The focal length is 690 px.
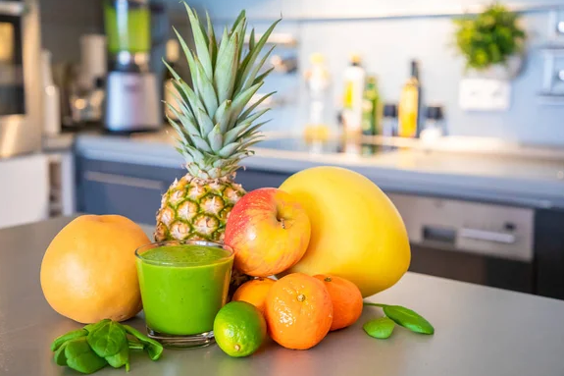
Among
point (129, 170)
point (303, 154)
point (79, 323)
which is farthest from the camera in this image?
point (129, 170)

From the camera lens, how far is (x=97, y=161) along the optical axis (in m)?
2.83

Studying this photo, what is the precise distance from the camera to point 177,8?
3.22m

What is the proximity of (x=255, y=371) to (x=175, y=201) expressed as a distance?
11.6 inches

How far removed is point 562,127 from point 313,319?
6.23 feet

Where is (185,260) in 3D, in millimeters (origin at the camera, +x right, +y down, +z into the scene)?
(-110, 83, 788)

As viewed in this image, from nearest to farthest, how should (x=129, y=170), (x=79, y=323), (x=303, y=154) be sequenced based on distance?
(x=79, y=323), (x=303, y=154), (x=129, y=170)

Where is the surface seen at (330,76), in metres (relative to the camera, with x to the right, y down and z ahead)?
(0.20, -0.47, 2.90)

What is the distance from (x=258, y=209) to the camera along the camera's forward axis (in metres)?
0.84

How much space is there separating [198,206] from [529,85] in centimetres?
182

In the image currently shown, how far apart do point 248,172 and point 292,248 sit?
1574 millimetres

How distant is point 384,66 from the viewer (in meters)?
2.75

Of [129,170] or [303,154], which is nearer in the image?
[303,154]

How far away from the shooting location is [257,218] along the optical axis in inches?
32.9

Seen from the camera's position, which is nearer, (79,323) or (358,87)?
(79,323)

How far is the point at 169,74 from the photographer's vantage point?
322cm

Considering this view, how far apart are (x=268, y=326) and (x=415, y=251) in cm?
137

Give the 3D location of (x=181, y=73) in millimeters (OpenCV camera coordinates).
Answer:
(-465, -534, 3202)

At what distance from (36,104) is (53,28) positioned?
1.92 feet

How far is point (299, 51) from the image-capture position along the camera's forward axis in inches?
116

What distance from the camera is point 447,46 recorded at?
257 cm

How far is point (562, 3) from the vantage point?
2293 mm

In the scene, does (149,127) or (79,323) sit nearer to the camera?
(79,323)
